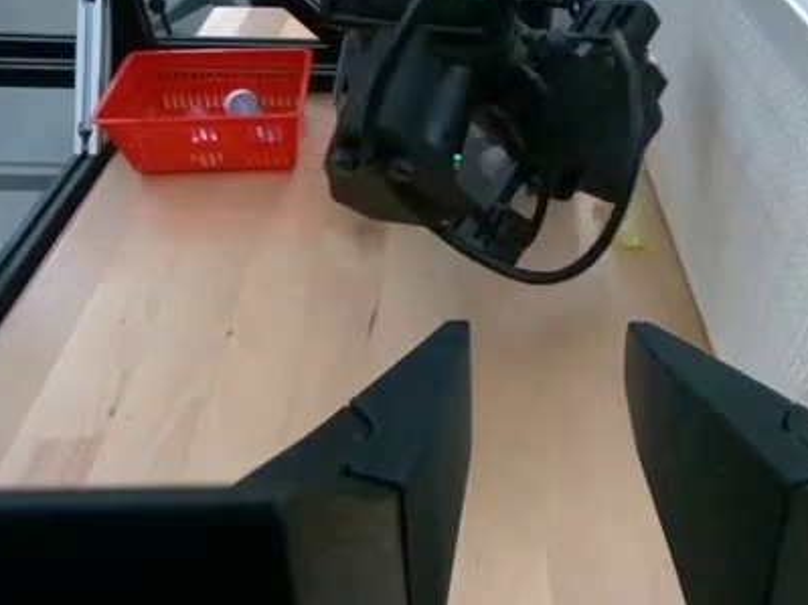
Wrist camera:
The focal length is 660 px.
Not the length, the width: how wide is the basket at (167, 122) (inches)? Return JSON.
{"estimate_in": 6}
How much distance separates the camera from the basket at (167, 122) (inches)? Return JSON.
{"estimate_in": 19}
